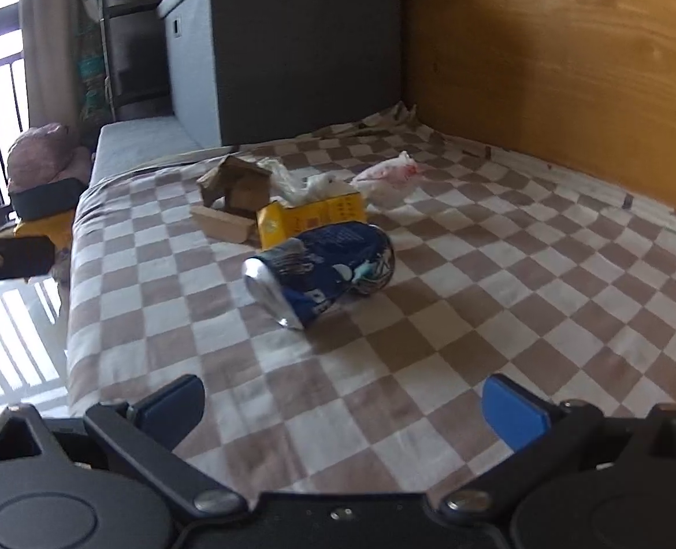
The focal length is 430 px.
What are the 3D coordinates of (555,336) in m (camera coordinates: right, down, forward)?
(0.161, 0.046, 0.287)

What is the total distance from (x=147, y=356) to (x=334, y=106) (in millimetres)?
561

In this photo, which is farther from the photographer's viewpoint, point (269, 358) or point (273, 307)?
point (273, 307)

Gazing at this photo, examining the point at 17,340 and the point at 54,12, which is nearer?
the point at 17,340

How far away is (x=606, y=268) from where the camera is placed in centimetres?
35.7

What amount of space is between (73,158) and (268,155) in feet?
4.043

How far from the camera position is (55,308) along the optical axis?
1.277 meters

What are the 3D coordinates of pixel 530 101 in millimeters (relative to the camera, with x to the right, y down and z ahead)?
(271, -244, 531)

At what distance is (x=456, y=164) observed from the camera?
0.612m

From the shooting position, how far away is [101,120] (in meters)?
1.479

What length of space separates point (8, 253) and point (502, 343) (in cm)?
29.8

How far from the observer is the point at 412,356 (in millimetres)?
281

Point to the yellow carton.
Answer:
(309, 219)

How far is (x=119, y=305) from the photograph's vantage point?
0.334 m

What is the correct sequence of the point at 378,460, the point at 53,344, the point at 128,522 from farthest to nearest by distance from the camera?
the point at 53,344
the point at 378,460
the point at 128,522

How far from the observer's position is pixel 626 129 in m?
0.415

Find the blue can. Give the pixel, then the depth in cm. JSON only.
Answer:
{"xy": [323, 275], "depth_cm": 28.8}

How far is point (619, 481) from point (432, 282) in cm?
30.5

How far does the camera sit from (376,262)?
301 millimetres

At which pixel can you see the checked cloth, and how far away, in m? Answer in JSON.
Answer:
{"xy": [454, 332], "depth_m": 0.301}
